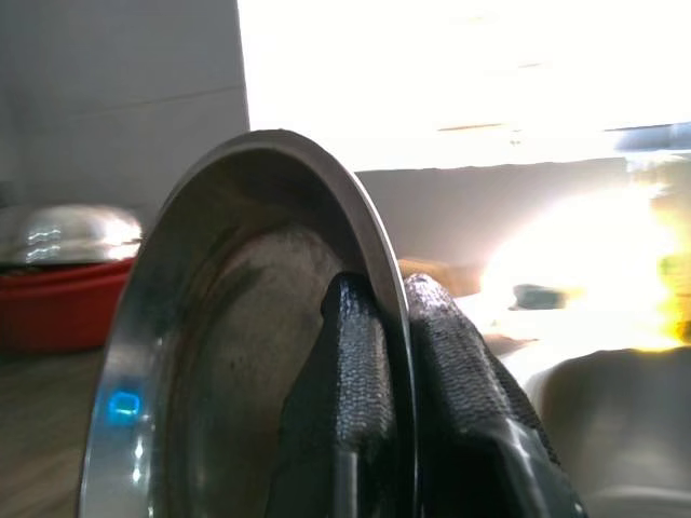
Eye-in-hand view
nearer the camera, the spot at pixel (x=135, y=109) or the spot at pixel (x=276, y=372)	spot at pixel (x=276, y=372)
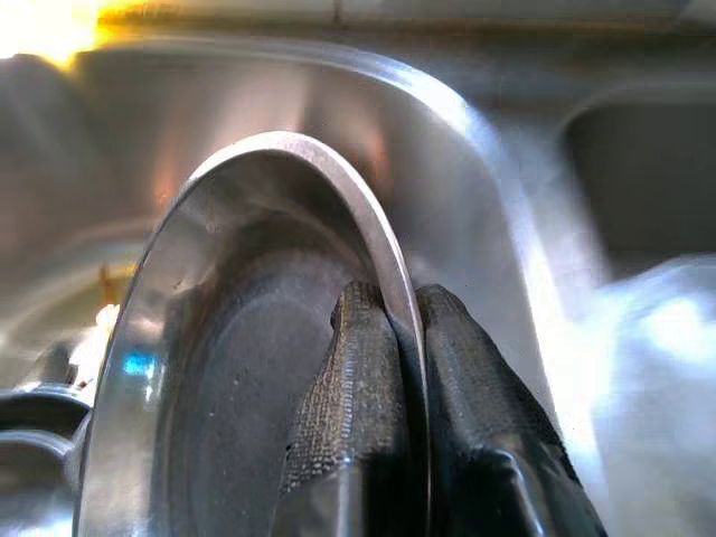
nearer the camera, the spot at pixel (x=554, y=177) or the spot at pixel (x=219, y=384)	spot at pixel (x=219, y=384)
